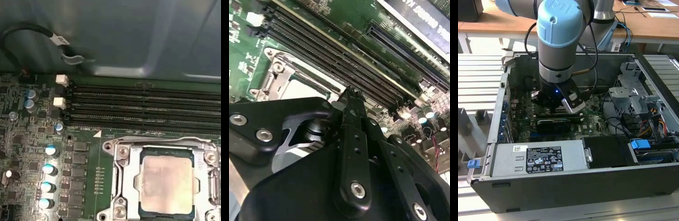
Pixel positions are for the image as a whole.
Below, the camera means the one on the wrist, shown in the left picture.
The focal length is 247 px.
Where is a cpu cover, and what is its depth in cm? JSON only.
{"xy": [124, 182], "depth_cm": 18.9}
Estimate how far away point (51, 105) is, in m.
0.195
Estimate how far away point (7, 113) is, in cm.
20.8
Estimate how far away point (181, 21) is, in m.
0.150
